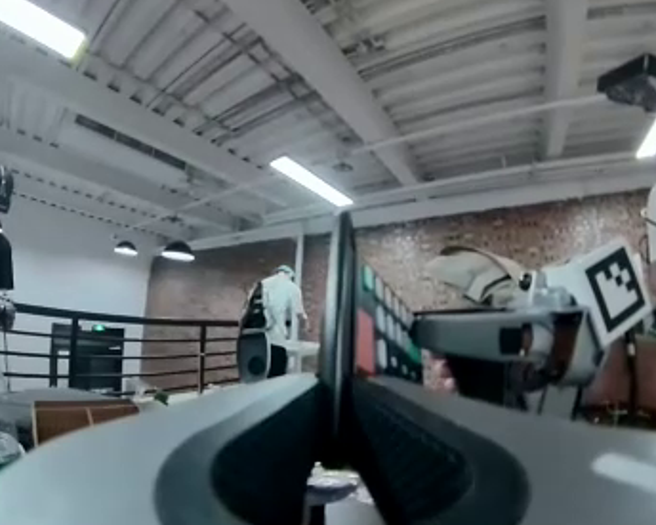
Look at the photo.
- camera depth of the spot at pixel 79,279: 4.57 metres
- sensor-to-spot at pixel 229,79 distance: 2.08 metres
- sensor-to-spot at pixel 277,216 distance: 4.51 metres
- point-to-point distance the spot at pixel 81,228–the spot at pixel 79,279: 1.01 metres
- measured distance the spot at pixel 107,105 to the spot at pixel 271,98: 1.56 metres
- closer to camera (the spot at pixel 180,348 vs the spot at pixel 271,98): The spot at pixel 271,98
